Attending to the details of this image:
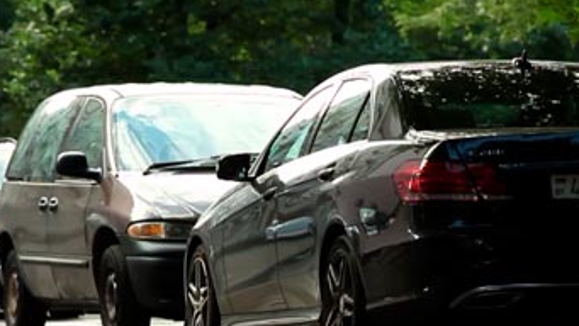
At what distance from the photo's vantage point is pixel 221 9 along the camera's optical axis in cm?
5183

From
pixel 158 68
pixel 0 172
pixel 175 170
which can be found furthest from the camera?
pixel 158 68

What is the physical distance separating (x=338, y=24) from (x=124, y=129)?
127 feet

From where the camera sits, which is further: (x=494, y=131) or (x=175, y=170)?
(x=175, y=170)

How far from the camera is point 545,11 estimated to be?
19.3 m

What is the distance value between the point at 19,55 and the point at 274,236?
40423 millimetres

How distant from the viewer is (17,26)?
5608 cm

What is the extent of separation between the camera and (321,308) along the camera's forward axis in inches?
517

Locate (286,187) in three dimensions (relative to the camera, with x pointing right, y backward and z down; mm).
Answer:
(-18, -13738, 134)

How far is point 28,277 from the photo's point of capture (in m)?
19.2

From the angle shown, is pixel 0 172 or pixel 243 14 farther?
pixel 243 14

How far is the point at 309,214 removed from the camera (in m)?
13.3

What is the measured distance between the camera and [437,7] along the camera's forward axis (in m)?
45.0

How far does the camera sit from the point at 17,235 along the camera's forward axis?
63.9 ft

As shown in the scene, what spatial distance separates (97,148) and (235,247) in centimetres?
363

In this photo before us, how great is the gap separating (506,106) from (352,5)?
144 ft

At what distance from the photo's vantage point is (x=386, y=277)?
12.1 m

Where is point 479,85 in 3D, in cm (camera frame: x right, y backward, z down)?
(97, -1279, -39)

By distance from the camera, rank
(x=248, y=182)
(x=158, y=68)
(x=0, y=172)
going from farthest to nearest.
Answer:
1. (x=158, y=68)
2. (x=0, y=172)
3. (x=248, y=182)

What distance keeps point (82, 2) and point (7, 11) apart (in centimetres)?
1943

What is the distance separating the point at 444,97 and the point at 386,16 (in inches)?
1730

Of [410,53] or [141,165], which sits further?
[410,53]

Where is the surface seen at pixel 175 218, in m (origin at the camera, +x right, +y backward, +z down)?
(-0.75, -16.59, 0.36)
